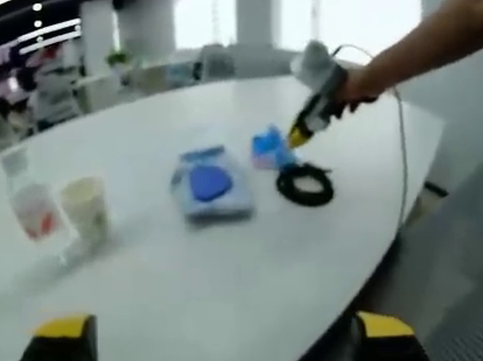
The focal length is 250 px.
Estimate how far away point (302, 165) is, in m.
0.47
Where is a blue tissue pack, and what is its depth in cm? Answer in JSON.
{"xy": [208, 185], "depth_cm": 41.9}
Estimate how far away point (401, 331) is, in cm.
7.7
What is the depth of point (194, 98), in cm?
100.1
